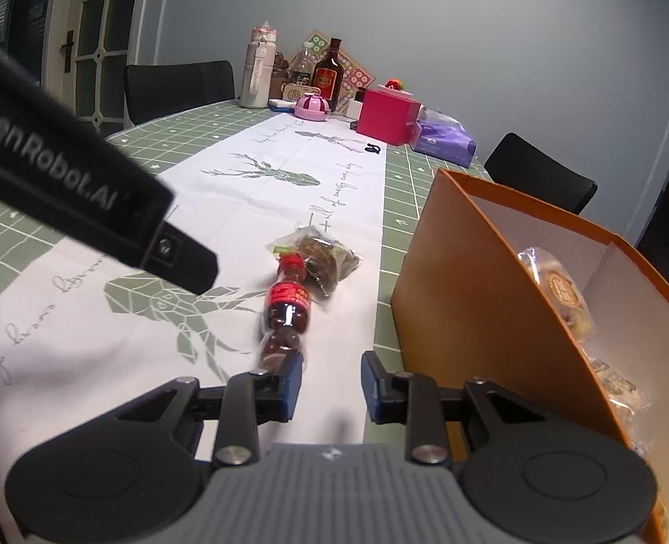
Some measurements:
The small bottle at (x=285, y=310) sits 19.5 centimetres from the camera.
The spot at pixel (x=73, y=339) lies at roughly 16.5 centimetres from the camera.
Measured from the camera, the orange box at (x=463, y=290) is 15.6 centimetres away.
